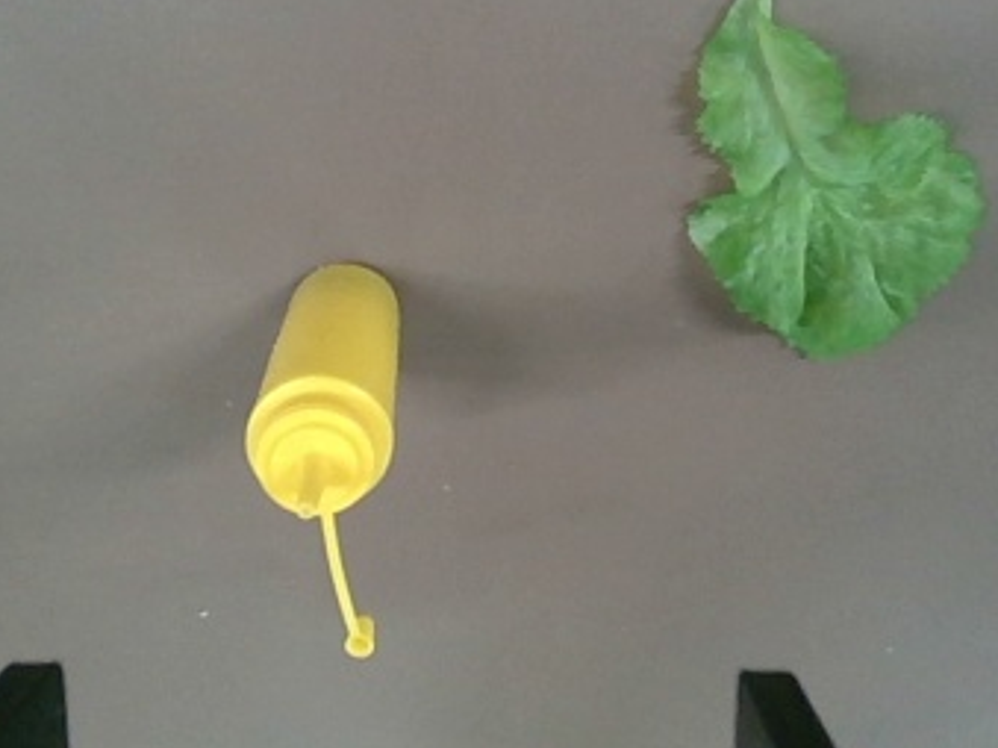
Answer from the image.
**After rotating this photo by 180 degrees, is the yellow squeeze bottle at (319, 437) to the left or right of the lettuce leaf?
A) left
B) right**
B)

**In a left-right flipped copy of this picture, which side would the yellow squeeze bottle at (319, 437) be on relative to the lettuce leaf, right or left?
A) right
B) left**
A)

